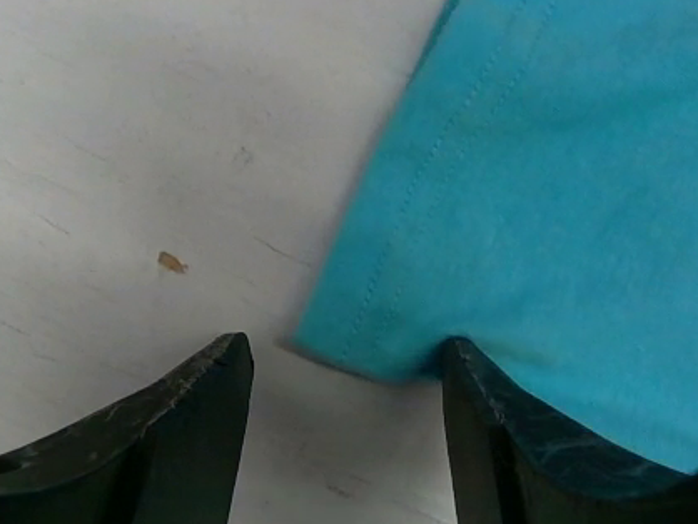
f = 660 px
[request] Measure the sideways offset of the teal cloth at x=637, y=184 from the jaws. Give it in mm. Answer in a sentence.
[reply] The lateral shift required before the jaws line up with the teal cloth at x=637, y=184 is 66 millimeters right.
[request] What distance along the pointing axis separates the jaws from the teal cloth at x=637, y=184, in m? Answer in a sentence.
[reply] In the gripper's forward direction, the gap from the tips to the teal cloth at x=637, y=184 measures 0.028 meters.
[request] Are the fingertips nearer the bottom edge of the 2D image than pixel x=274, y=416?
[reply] No.
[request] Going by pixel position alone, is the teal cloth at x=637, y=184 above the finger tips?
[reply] Yes.
